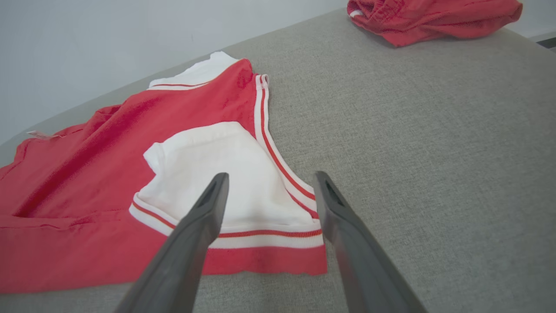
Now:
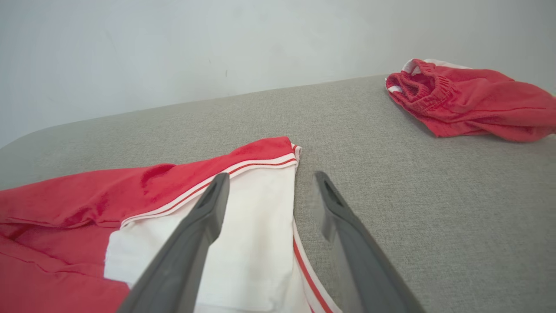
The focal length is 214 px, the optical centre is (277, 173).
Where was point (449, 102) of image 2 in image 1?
[402, 10]
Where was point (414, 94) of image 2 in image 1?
[371, 11]
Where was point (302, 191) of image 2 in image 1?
[276, 116]
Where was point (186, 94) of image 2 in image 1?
[155, 67]
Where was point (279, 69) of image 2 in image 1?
[244, 22]
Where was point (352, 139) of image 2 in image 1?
[318, 65]
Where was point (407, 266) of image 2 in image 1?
[372, 151]
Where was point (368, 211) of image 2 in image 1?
[336, 118]
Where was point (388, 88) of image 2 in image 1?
[350, 14]
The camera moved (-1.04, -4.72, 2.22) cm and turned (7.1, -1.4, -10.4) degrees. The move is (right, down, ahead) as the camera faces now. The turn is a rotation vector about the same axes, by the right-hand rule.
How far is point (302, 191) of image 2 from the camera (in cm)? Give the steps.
In image 1: (276, 116)
Lens distortion: small
With the camera's turn undone = (276, 116) rotated by (-7.1, 1.4, 10.4) degrees = (289, 145)
Disparity in y = 145 − 191 = -46 px
Pixels from centre = 145 − 173 = -28 px
Depth = (focal length × move down − pixels from centre × move ahead) / disparity = (214 × (-4.72) − (-28) × 2.22) / (-46) = (-1010.08 − (-62.16)) / (-46) = -947.92 / (-46) = 20.6 cm
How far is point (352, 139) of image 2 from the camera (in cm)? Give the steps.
In image 1: (318, 65)
Lens distortion: small
With the camera's turn undone = (318, 65) rotated by (-7.1, 1.4, 10.4) degrees = (337, 105)
Disparity in y = 105 − 139 = -34 px
Pixels from centre = 105 − 173 = -68 px
Depth = (focal length × move down − pixels from centre × move ahead) / disparity = (214 × (-4.72) − (-68) × 2.22) / (-34) = (-1010.08 − (-150.96)) / (-34) = -859.12 / (-34) = 25.3 cm
